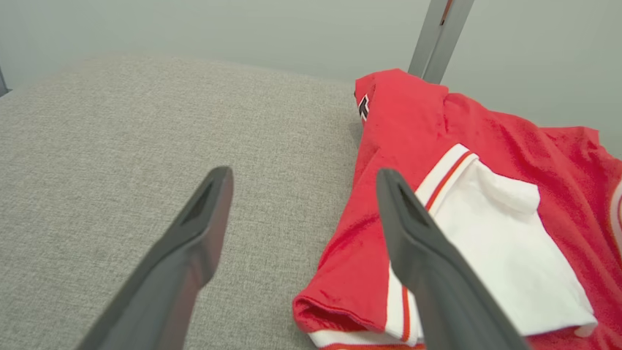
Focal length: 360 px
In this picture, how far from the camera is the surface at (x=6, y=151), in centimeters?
approx. 25.8 cm

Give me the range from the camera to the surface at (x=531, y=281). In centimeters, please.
approx. 21.6 cm

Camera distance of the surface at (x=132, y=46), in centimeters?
approx. 75.2 cm

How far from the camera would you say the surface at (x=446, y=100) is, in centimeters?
approx. 30.7 cm

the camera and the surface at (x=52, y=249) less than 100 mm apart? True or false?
false

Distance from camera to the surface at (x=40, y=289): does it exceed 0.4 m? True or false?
false

